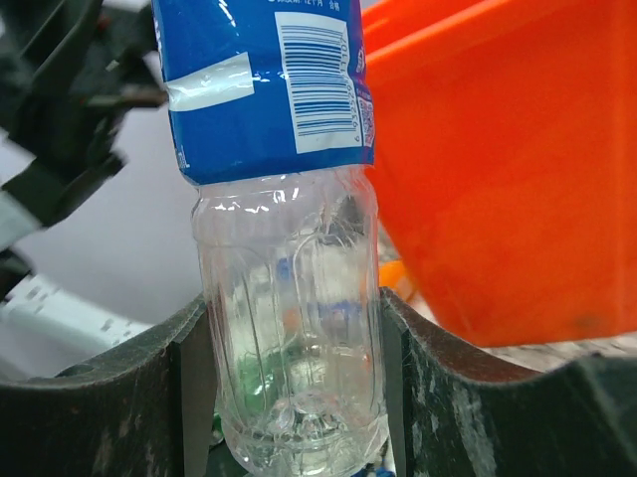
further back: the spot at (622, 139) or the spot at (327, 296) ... The spot at (622, 139).
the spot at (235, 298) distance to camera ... 11 cm.
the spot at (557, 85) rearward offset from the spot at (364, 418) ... 14 cm.
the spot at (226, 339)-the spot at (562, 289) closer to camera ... The spot at (226, 339).
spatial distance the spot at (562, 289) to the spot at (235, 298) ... 39 cm.
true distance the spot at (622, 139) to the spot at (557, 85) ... 7 cm.
